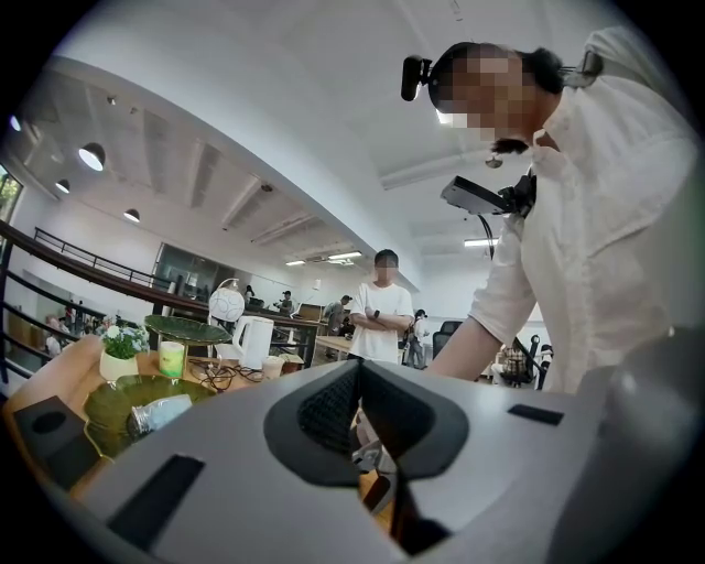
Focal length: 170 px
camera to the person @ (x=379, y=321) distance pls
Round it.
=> about 116 cm
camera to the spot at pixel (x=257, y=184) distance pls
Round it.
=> about 288 cm
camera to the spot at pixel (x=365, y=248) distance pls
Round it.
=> about 244 cm
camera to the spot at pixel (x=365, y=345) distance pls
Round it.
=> about 118 cm
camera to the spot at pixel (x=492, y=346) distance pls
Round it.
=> about 23 cm
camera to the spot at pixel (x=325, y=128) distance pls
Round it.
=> about 161 cm
